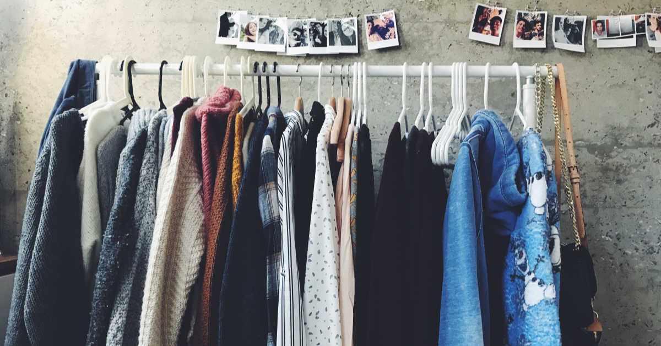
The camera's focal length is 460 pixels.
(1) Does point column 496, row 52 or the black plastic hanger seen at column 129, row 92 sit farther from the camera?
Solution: Point column 496, row 52
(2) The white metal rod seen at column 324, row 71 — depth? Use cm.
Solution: 108.9 centimeters
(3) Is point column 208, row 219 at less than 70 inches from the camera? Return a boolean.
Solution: True
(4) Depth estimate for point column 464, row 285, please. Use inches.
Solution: 32.0 inches
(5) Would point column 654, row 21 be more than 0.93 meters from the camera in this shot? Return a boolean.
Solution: True
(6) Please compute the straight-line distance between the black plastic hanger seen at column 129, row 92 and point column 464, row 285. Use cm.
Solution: 85.6 centimeters
